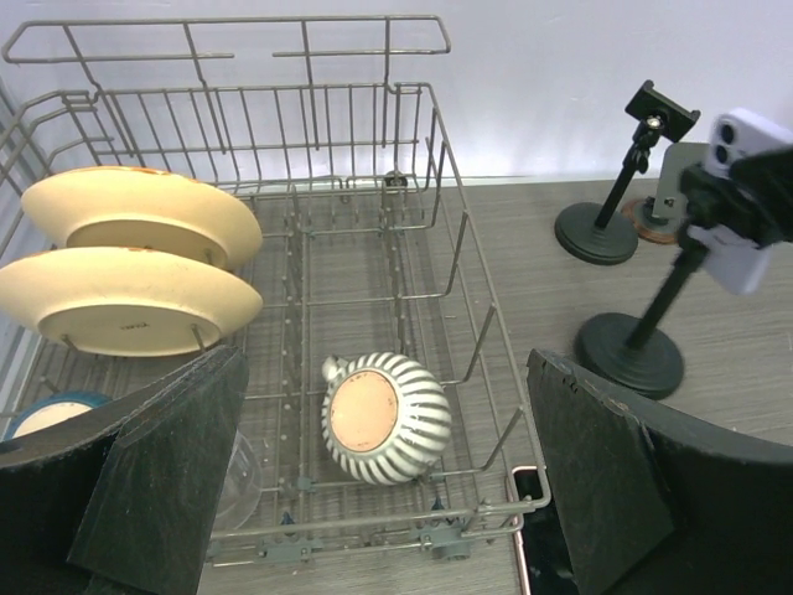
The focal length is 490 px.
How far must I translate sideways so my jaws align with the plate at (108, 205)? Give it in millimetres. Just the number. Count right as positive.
-223
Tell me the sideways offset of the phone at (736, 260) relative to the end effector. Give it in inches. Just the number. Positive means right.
+11
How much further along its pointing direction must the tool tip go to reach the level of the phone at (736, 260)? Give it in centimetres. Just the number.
18
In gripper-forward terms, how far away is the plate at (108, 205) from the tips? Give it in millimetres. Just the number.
222
